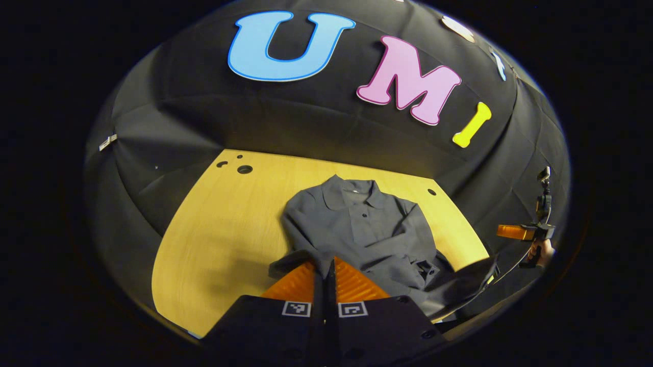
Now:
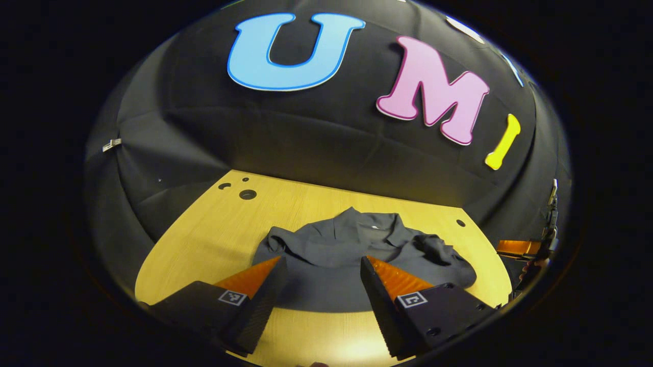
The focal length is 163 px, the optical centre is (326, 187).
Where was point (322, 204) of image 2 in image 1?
[310, 173]
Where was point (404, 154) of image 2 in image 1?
[379, 132]
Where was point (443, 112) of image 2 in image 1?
[413, 99]
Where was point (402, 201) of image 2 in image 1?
[378, 170]
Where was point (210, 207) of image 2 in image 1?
[213, 184]
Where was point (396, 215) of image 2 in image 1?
[372, 181]
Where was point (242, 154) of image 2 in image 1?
[236, 135]
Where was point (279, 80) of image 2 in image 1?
[275, 72]
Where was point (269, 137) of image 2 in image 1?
[262, 119]
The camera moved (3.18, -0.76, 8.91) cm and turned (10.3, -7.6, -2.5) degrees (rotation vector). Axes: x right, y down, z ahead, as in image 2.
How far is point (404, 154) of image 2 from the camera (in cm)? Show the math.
Match in image 1: (379, 132)
Lens distortion: too large to triangulate
Depth by eye ≈ 40.8 cm
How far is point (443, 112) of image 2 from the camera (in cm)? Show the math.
Match in image 1: (413, 99)
Lens distortion: too large to triangulate
Depth by eye ≈ 28.6 cm
